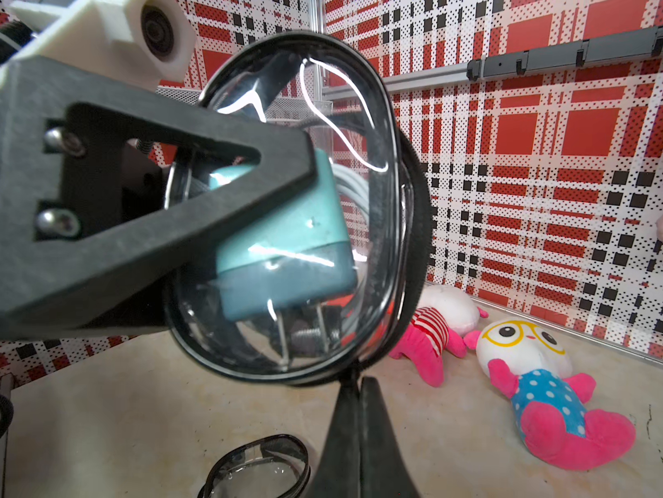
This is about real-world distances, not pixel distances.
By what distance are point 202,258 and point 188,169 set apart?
0.030 m

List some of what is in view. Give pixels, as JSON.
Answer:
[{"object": "clear oval case", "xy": [344, 108]}]

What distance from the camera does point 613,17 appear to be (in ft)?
1.225

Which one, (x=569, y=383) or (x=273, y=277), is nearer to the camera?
(x=273, y=277)

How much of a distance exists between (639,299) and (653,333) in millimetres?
61

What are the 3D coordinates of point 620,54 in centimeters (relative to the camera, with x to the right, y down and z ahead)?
(41.3, -25.9, 35.5)

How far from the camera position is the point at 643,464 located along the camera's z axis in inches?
11.51

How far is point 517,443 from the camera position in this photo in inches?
13.01

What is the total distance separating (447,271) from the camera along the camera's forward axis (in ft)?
2.351

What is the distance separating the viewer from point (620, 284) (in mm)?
464

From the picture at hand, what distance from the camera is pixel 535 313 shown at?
580mm

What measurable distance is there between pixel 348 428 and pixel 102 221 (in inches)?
3.43

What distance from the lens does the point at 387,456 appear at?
2.40 inches

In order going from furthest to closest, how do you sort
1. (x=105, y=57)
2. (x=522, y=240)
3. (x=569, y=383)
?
(x=522, y=240)
(x=569, y=383)
(x=105, y=57)

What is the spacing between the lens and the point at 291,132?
8.2cm

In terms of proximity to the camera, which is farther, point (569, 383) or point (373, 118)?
point (569, 383)

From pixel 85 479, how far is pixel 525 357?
554 millimetres

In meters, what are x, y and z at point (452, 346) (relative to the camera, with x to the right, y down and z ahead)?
(0.203, 0.151, 0.448)
